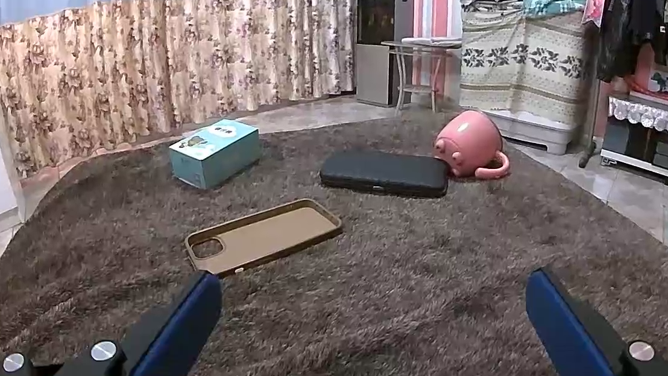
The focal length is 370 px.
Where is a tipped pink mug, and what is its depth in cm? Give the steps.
Pixel: (469, 145)
Endpoints: (450, 121), (496, 179)
Size in the image = sqrt((496 - 450)**2 + (179 - 121)**2) = 74 px
Actual size ~ 9.8 cm
Distance from the camera = focal length * actual size / size in the image = 370 * 9.8 / 74 = 49.0 cm
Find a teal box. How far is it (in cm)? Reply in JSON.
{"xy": [215, 152], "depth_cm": 43.2}
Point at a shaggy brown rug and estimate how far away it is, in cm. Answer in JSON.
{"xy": [372, 359], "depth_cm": 21.7}
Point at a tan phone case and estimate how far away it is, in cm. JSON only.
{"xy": [264, 235], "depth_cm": 35.1}
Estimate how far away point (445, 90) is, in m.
2.797
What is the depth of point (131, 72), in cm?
192.2
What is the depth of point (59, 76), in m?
1.566
